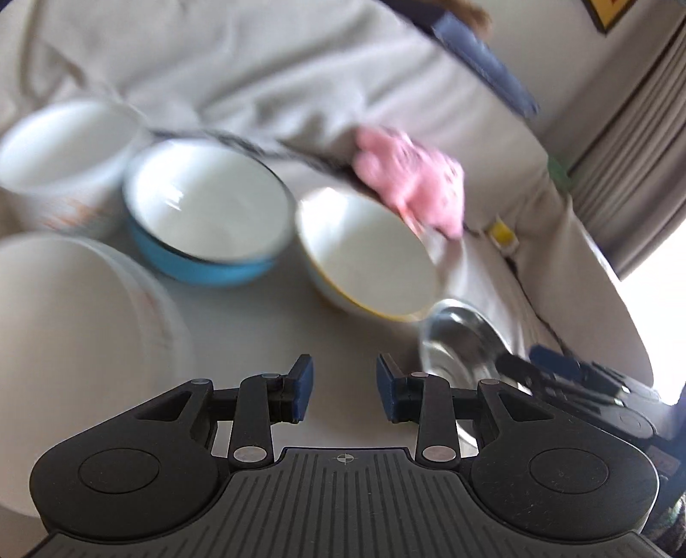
The point at (281,362) has a depth from the camera of 10 inches.
In camera coordinates, the point at (294,313) has a depth of 12 inches.
The segment joining the point at (294,313) and the point at (398,392) has a length of 8 inches.
The actual distance between the point at (78,337) and the point at (461,120) is close to 25 inches.
Between the point at (281,362) and the point at (547,419), the distance is 9 inches.
In this image, the depth of the point at (398,392) is roughly 4 inches.
